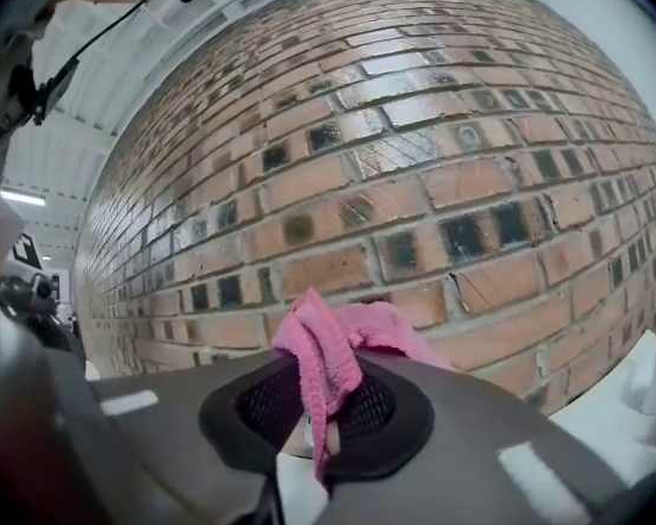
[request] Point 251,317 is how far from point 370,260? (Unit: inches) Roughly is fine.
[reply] 7 in
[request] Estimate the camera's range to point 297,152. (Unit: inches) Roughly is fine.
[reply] 9 in
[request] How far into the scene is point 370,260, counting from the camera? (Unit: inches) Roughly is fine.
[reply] 8 in
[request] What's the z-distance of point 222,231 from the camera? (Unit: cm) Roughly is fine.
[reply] 25 cm
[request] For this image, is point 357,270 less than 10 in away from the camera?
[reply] yes
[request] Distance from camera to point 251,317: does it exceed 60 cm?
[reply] no
